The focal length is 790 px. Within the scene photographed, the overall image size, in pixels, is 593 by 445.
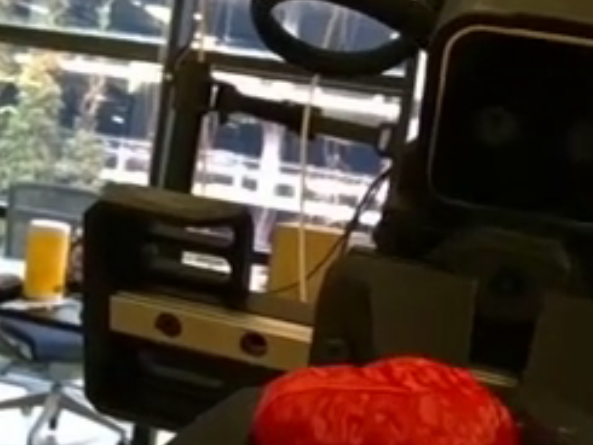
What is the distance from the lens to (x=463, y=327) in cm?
15.7

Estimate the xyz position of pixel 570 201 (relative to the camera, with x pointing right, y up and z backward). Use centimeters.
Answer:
(6.1, 0.4, -17.4)

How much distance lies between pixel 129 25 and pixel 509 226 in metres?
3.555

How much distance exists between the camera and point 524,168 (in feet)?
0.564

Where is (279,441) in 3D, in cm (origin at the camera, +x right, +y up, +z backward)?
(-0.2, -2.7, -9.4)

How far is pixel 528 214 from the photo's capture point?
0.177 m

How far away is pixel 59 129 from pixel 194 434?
12.056ft

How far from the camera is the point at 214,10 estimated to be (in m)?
3.426

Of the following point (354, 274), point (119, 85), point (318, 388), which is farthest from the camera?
point (119, 85)

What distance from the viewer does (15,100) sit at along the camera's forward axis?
3.602 m

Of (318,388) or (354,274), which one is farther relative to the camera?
(354,274)

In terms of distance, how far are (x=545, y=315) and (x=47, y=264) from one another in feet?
7.161

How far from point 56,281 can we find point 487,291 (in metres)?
2.165

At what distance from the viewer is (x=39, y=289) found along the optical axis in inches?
86.27

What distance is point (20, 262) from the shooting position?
2.576 meters

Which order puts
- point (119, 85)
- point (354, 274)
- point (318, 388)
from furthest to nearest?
1. point (119, 85)
2. point (354, 274)
3. point (318, 388)

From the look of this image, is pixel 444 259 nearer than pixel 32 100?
Yes

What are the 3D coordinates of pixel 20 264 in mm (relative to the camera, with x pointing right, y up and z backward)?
(-874, -138, -2504)

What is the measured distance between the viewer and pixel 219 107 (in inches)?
47.41

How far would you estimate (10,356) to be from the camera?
10.602ft

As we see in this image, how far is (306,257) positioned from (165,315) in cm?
106.3
